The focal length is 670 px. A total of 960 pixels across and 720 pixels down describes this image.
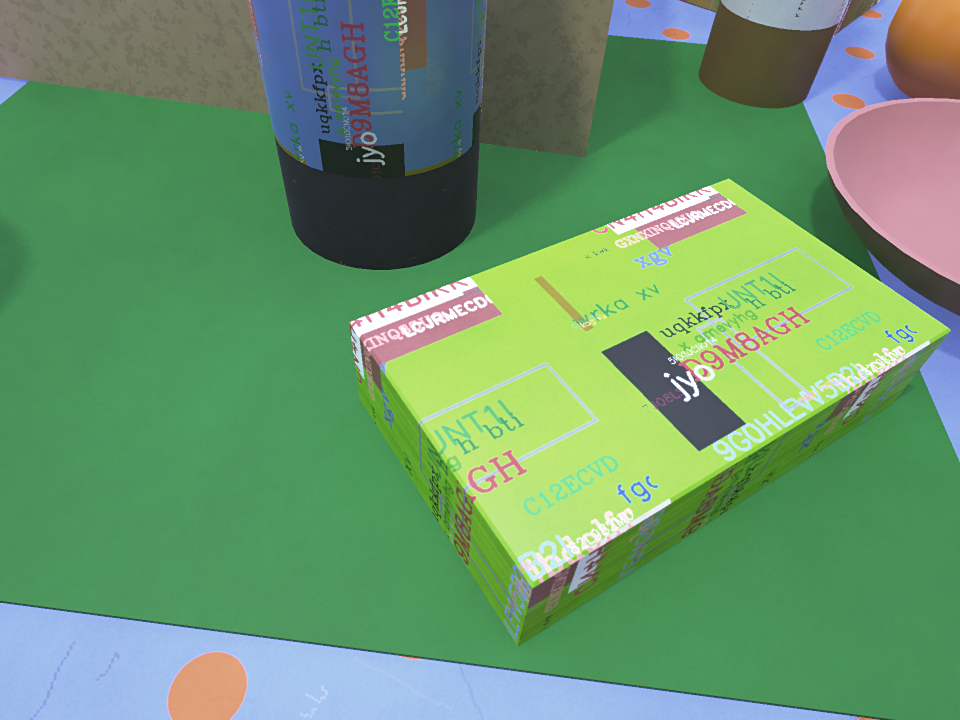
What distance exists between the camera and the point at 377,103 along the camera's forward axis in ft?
0.67

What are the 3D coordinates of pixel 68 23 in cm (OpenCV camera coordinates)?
(-19.1, -15.6, 31.1)

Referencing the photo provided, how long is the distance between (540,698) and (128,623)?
10.2 cm

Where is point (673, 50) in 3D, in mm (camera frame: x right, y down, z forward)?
(114, -183, 397)

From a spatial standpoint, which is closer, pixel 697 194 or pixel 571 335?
pixel 571 335

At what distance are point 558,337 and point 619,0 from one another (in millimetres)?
361

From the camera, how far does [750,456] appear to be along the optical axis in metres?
0.16

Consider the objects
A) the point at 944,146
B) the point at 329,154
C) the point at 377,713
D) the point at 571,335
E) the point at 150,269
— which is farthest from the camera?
the point at 944,146

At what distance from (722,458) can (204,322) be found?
173 millimetres

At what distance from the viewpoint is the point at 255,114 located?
1.068 feet

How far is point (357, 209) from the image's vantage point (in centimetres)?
23.4

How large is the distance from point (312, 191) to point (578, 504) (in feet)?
0.49

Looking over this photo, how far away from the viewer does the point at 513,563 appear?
0.14 metres

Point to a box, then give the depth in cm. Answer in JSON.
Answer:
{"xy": [628, 389], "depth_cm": 17.3}

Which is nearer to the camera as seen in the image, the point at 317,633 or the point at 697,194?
the point at 317,633

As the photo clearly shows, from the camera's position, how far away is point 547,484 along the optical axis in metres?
0.15

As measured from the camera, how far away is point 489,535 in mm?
149

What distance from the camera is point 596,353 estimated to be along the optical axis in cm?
18.1
